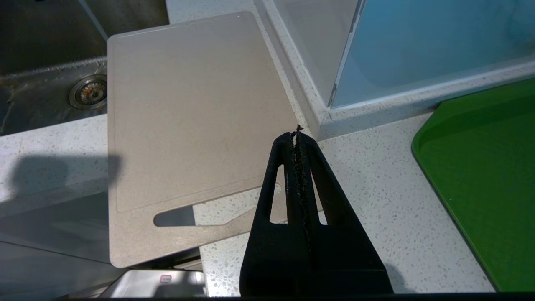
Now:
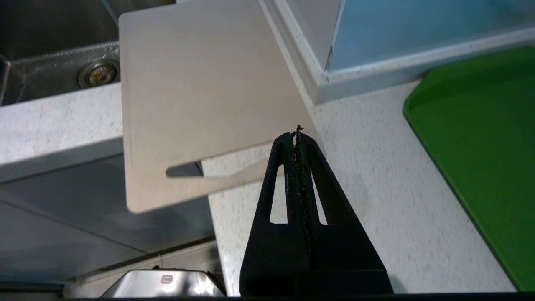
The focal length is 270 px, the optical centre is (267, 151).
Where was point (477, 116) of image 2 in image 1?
[491, 153]
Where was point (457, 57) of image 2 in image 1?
[469, 90]
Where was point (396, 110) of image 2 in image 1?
[404, 147]
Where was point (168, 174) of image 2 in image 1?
[155, 223]
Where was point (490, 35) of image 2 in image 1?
[504, 66]
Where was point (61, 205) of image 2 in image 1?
[46, 237]
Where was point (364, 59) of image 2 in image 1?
[370, 94]
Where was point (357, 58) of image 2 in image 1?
[363, 94]
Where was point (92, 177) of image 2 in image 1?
[77, 213]
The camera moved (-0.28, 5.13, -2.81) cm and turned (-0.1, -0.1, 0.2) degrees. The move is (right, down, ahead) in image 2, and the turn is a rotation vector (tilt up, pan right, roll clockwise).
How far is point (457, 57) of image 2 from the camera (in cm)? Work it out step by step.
Same point in image 1: (469, 90)
Lens distortion: small
Corrected for the turn = (469, 90) rotated by (0.1, 0.1, -0.2) degrees = (470, 89)
Disparity in y = 89 - 57 = 32 px
Pixels from centre = 89 - 151 = -62 px
Depth = (focal length × move down - pixels from centre × move ahead) / disparity = (270 × 5.13 - (-62) × (-2.81)) / 32 = (1385.1 - 174.22) / 32 = 1210.88 / 32 = 37.8 cm
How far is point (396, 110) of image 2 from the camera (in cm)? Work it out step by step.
Same point in image 1: (404, 147)
Lens distortion: small
Corrected for the turn = (404, 147) rotated by (0.1, 0.1, -0.2) degrees = (405, 146)
Disparity in y = 146 - 110 = 36 px
Pixels from centre = 146 - 151 = -5 px
Depth = (focal length × move down - pixels from centre × move ahead) / disparity = (270 × 5.13 - (-5) × (-2.81)) / 36 = (1385.1 - 14.05) / 36 = 1371.05 / 36 = 38.1 cm
